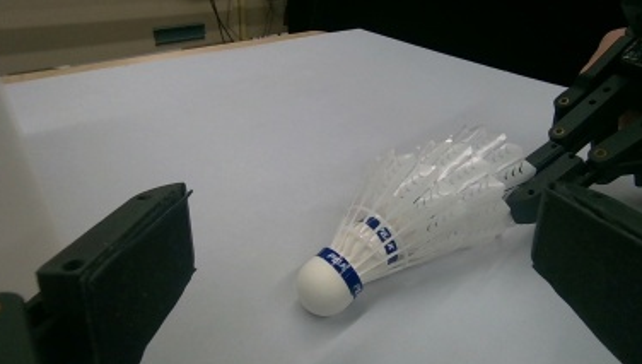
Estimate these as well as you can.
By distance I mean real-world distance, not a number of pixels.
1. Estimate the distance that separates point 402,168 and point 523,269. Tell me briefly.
Looks like 9.2 cm.
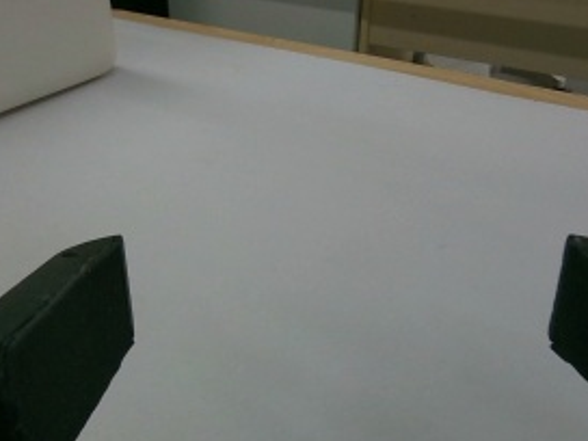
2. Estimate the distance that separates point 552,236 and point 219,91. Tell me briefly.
Looks like 27.2 cm.
